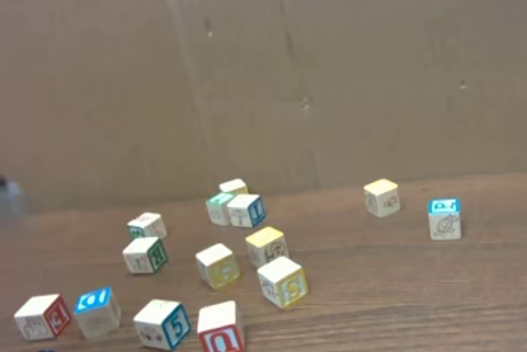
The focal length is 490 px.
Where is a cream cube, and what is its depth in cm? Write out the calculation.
Position in the image: (381, 192)
Endpoints: (380, 180), (384, 216)
Size in pixels = sqrt((384 - 380)**2 + (216 - 180)**2) = 36 px
Physical size ~ 4.1 cm
Distance = focal length * physical size / size in pixels = 490 * 4.1 / 36 = 55.8 cm
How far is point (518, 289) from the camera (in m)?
0.398
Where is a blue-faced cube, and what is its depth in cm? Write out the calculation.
Position in the image: (444, 207)
Endpoints: (445, 198), (445, 239)
Size in pixels = 239 - 198 = 41 px
Physical size ~ 4.0 cm
Distance = focal length * physical size / size in pixels = 490 * 4.0 / 41 = 47.8 cm
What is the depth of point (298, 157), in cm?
65.2
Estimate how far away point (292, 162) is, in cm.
65.7
